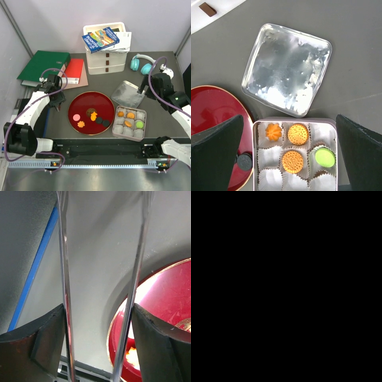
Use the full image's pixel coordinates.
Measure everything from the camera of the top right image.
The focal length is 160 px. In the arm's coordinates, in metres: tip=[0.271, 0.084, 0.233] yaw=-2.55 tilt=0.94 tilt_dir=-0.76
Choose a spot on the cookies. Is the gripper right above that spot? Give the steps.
Cookies: pixel (293, 160)
Where the gripper would land: (318, 109)
Offset right in the image ≈ -0.053 m
Offset up in the image ≈ -0.114 m
Image right, in the arm's axes = (cos(yaw), sin(yaw)) = (cos(-2.55), sin(-2.55)) = (-0.830, -0.558)
Image up, in the arm's axes = (-sin(yaw), cos(yaw)) = (0.558, -0.830)
Move = offset right × image right + offset up × image up = -0.053 × (-0.830, -0.558) + (-0.114) × (0.558, -0.830) = (-0.020, 0.124) m
Target = tip + move = (0.271, 0.084) + (-0.020, 0.124) = (0.251, 0.208) m
Distance to move = √((-0.020)² + 0.124²) = 0.126 m
Lined up (within 0.02 m)? 0.126 ≥ 0.02, so no
